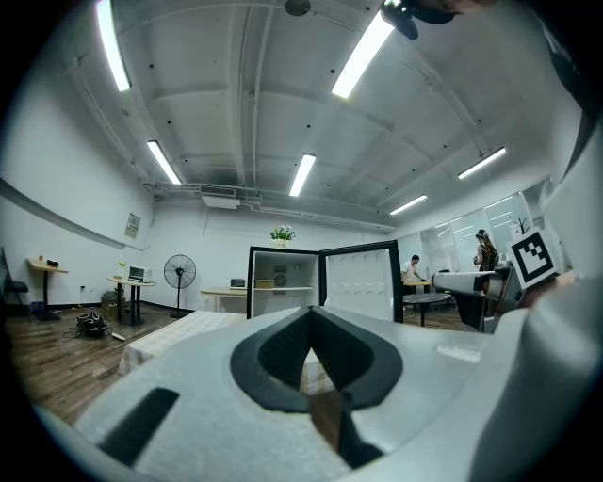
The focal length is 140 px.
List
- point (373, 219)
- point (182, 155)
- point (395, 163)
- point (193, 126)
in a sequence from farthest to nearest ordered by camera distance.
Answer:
point (373, 219) > point (395, 163) > point (182, 155) > point (193, 126)

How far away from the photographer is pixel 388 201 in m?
4.669

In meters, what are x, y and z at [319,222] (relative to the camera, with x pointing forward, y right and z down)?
(4.504, 0.520, -0.554)

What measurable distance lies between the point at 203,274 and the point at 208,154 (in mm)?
2888

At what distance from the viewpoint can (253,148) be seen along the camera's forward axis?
7.706ft

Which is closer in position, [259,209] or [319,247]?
[259,209]

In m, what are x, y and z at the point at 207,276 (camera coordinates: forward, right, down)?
(3.222, -2.484, 0.948)

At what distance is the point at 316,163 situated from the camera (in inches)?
124.61

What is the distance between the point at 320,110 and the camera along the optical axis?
1900 mm

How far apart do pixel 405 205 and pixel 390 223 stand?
1942mm

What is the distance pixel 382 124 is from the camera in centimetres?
206.0

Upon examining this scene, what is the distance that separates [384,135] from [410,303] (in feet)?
10.053

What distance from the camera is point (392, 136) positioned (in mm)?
2291

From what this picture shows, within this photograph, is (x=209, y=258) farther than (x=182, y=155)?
Yes

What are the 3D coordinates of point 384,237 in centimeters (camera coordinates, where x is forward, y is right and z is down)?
(534.8, 331.6, -8.8)

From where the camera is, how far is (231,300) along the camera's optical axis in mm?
3331

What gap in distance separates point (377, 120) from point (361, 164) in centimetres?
122.4

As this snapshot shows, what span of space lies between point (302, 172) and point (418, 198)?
10.073ft

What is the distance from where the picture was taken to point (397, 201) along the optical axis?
464.5 centimetres

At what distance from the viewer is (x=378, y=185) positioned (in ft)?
12.997

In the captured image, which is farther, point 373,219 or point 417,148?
point 373,219

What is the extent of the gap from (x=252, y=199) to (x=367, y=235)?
4163 millimetres

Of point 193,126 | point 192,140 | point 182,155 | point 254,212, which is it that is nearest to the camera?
point 193,126
